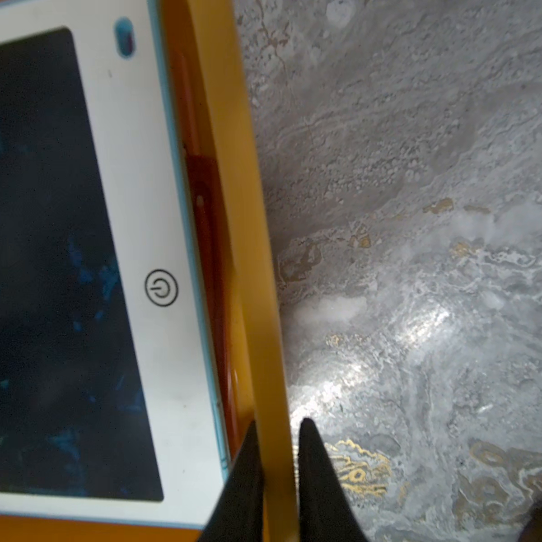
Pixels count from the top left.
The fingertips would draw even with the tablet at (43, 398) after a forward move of 2.9cm.
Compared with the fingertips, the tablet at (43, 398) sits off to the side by 10.4cm left.
